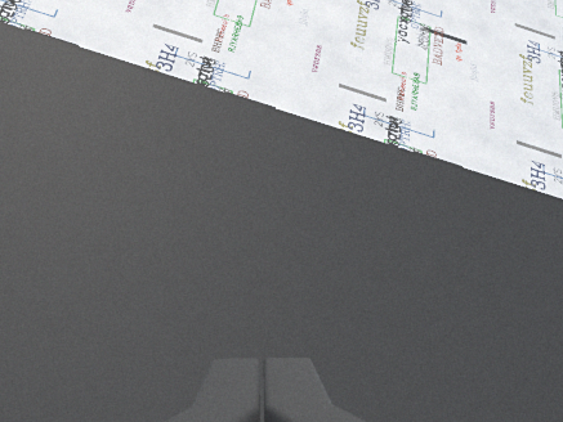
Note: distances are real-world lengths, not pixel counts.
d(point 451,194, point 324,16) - 114 cm
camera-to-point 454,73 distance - 148 cm
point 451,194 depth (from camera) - 37 cm
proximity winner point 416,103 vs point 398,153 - point 398,153
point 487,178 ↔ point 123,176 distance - 14 cm
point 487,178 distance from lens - 38 cm
